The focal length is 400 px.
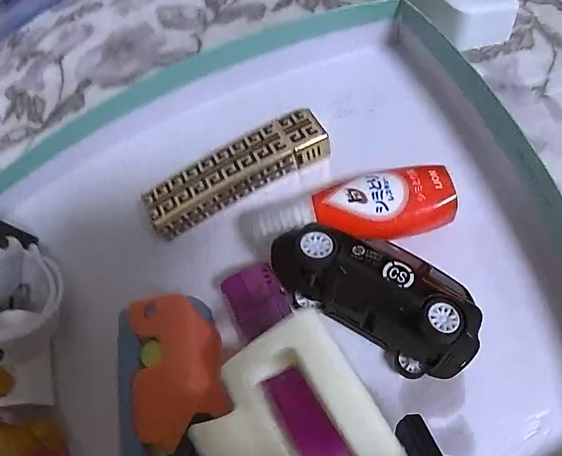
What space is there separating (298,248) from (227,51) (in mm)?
117

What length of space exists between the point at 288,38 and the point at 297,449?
0.179 m

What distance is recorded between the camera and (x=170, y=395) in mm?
123

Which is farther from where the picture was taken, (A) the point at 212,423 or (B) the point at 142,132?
(B) the point at 142,132

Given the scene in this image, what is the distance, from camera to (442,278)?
0.398ft

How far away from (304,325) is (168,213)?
0.083 meters

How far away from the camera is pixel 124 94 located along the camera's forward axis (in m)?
0.182

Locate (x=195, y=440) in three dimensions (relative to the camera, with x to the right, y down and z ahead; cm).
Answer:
(-2.4, 5.6, 9.4)

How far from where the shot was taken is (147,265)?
170mm

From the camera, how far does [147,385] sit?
126 mm

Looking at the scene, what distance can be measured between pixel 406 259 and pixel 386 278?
12 mm

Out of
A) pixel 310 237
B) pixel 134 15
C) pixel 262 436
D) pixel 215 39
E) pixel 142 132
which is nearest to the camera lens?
pixel 262 436

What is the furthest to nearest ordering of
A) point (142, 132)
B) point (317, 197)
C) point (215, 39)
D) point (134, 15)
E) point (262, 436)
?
point (134, 15) > point (215, 39) > point (142, 132) > point (317, 197) > point (262, 436)

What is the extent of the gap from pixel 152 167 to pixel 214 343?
0.326ft

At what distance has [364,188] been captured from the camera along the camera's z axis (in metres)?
0.141

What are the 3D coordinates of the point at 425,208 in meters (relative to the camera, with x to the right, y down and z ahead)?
(0.050, -0.008, 0.136)

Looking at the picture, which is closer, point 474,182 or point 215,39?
point 474,182

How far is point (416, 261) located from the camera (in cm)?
12.4

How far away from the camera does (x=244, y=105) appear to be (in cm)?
19.6

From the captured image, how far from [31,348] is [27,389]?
0.058ft

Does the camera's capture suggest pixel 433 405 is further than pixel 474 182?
No

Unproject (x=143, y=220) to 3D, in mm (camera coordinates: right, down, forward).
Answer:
(-64, -5, 180)

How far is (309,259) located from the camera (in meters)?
0.120
